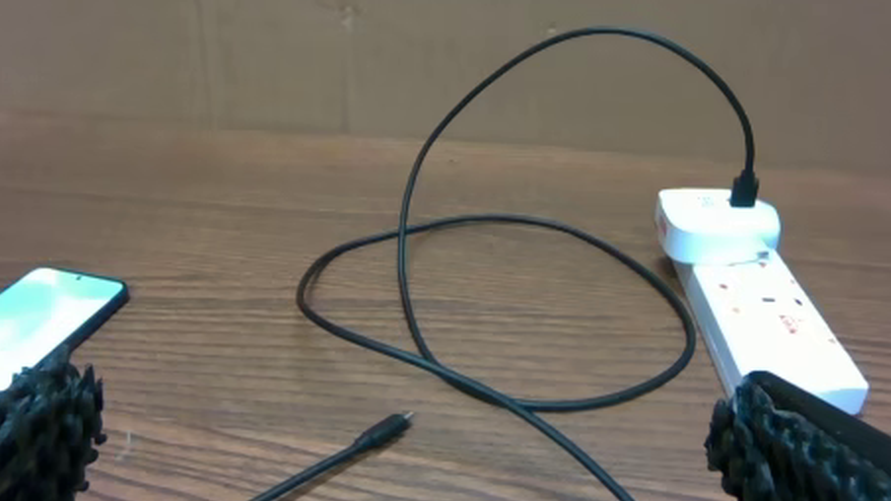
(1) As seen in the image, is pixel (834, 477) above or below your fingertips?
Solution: Pixel (834, 477) appears below the fingertips in the image.
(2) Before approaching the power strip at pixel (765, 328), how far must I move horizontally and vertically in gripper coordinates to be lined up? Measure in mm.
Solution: Move 183 mm right and 151 mm down.
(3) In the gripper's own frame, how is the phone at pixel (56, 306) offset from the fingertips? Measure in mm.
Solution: Go 224 mm left, 165 mm down and 240 mm forward.
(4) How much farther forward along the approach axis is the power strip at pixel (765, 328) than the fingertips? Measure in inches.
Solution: Roughly 8.1 in ahead of the tips.
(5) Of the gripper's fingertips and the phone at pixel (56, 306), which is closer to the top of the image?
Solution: The phone at pixel (56, 306) is closer to the top edge than the gripper's fingertips.
